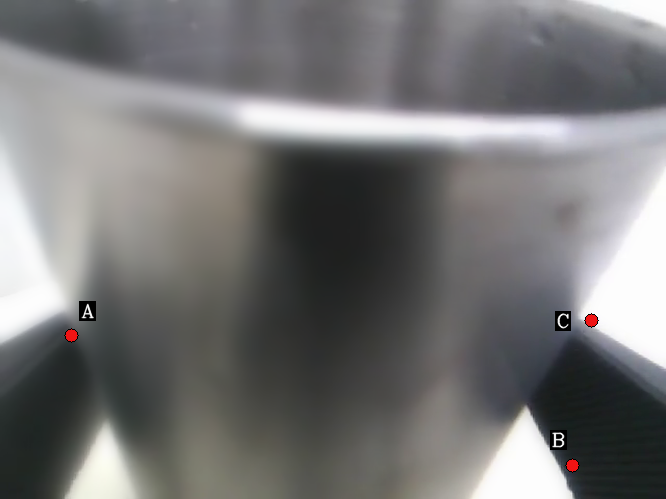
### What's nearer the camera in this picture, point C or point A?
Point A.

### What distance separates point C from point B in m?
0.145 m.

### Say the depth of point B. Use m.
0.101 m.

